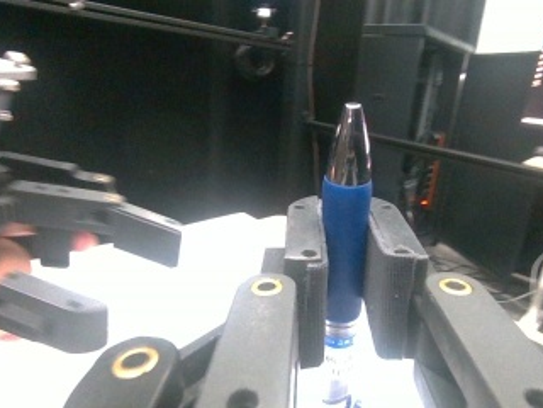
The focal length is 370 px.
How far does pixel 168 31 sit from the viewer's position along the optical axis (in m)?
1.07

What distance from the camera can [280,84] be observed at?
144.6cm

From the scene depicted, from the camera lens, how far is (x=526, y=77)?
1578mm

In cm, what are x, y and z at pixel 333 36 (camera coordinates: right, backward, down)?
(22.7, -132.3, -60.8)

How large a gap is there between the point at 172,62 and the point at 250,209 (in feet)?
2.05

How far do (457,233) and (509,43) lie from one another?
105.0 cm

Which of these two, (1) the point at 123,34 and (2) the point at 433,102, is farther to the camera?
(2) the point at 433,102

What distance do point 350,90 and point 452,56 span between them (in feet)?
2.85

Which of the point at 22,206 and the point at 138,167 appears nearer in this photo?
the point at 22,206

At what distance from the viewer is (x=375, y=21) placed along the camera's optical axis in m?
1.92

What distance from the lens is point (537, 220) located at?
1.55 meters

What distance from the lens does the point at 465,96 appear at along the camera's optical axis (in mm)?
1831

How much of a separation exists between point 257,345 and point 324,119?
57.41 inches

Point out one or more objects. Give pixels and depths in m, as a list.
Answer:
- blue-gripped pen [347,230]: 0.088 m

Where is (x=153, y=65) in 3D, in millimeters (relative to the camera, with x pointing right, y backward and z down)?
(-346, -1117, -409)

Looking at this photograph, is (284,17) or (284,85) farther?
(284,85)

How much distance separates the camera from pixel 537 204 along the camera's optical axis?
1.53 metres

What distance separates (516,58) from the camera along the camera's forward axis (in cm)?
160.7
